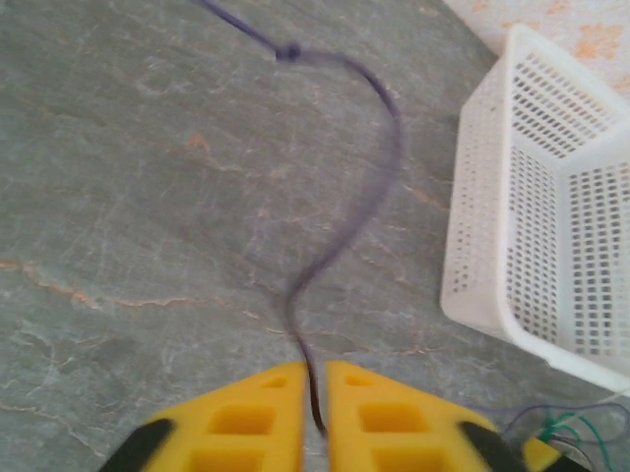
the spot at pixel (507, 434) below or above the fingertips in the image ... Below.
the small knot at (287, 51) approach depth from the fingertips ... 36.6 cm.
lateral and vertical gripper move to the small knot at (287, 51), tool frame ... 2.9 cm to the left and 7.1 cm up.
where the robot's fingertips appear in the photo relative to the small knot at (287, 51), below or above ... Below.
